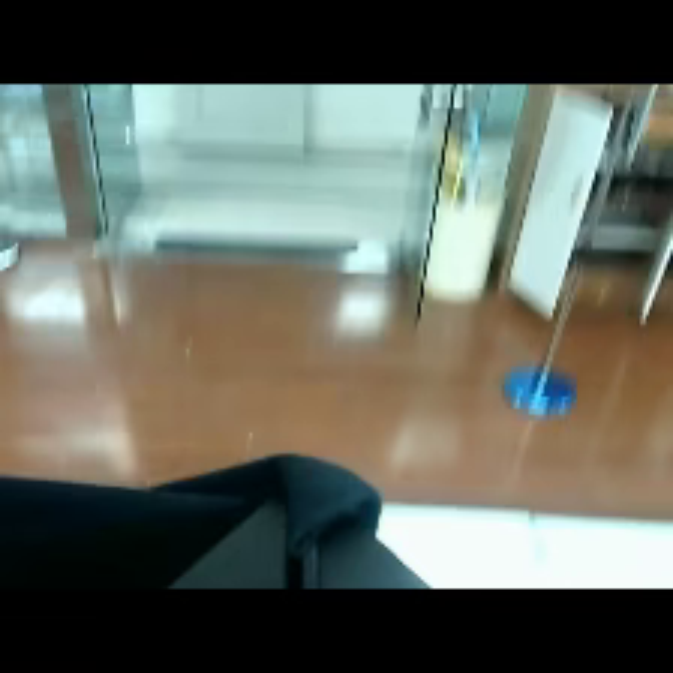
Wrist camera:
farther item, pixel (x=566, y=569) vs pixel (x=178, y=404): pixel (x=178, y=404)
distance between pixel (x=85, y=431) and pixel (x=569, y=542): 70 centimetres
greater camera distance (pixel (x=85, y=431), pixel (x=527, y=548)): pixel (x=85, y=431)
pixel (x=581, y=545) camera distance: 90 centimetres
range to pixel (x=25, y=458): 98 centimetres
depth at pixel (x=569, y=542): 90 centimetres
